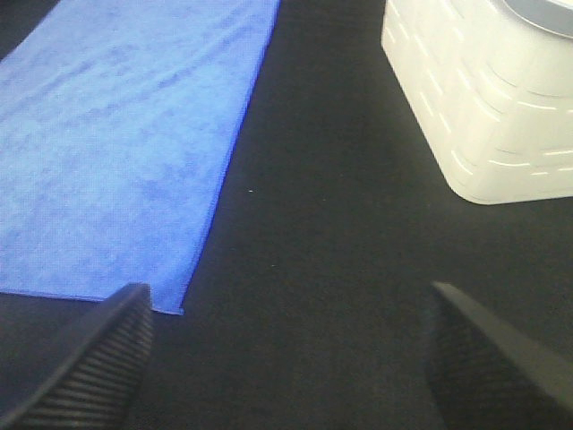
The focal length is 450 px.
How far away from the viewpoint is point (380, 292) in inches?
15.42

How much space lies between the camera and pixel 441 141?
1.526 feet

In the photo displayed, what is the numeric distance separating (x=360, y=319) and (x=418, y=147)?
223 mm

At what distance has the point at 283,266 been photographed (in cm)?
40.7

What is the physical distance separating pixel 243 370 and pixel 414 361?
0.135 m

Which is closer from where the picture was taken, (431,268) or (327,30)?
(431,268)

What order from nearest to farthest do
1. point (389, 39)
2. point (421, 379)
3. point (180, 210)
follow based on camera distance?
point (421, 379), point (180, 210), point (389, 39)

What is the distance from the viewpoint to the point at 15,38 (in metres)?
0.628

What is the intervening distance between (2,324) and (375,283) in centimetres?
31.4

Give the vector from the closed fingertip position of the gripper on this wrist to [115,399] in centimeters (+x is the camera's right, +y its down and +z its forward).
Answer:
(-3.7, 1.2, -2.3)

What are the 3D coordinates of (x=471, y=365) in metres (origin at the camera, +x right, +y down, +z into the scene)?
(0.038, 0.034, 0.094)

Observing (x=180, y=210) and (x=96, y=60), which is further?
(x=96, y=60)

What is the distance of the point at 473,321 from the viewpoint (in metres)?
0.095

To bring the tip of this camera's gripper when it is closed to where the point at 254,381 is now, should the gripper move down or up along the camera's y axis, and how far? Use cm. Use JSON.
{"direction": "down", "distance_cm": 10.7}

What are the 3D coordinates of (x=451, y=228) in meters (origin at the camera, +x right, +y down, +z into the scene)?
(0.159, 0.028, 0.435)

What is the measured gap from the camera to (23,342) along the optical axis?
0.361 m

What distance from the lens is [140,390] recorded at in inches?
13.37

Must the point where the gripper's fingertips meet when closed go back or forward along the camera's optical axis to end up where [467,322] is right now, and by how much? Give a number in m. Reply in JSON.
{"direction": "back", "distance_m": 0.025}

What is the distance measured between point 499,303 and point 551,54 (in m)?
0.202

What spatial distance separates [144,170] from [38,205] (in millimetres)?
106

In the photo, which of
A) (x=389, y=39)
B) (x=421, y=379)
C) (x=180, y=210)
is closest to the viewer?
(x=421, y=379)

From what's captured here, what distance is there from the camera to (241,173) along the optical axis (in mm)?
479

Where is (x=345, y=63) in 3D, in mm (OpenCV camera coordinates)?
(79, -184, 607)

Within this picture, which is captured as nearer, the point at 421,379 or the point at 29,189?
the point at 421,379

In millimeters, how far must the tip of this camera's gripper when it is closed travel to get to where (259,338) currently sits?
259

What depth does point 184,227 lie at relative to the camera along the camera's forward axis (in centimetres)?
43.2

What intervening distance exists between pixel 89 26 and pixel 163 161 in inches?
11.78
